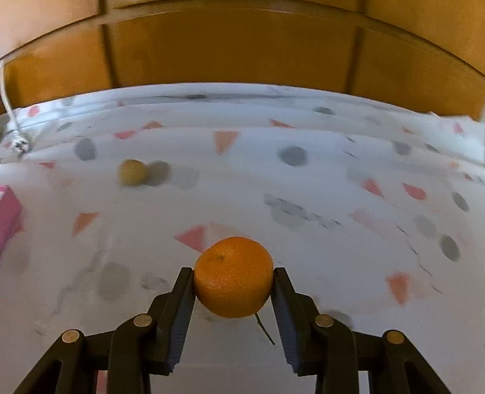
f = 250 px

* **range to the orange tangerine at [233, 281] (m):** 0.095
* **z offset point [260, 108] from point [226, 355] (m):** 0.189
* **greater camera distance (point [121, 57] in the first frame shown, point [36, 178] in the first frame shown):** point [121, 57] in the first frame shown
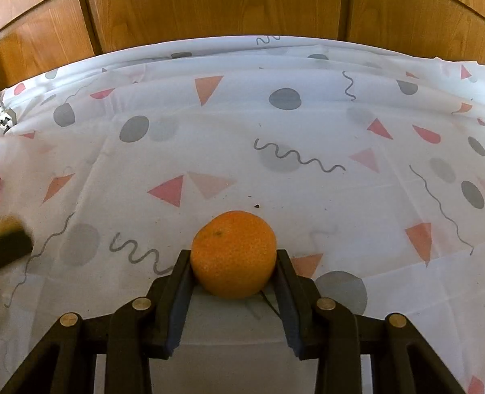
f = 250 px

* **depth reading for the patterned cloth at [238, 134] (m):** 0.188
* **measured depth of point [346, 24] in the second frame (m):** 0.280
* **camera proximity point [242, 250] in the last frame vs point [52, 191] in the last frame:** point [242, 250] in the last frame
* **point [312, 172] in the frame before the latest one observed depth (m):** 0.236
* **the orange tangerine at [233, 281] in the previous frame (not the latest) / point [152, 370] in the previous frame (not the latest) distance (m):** 0.048
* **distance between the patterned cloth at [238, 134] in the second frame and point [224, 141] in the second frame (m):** 0.013
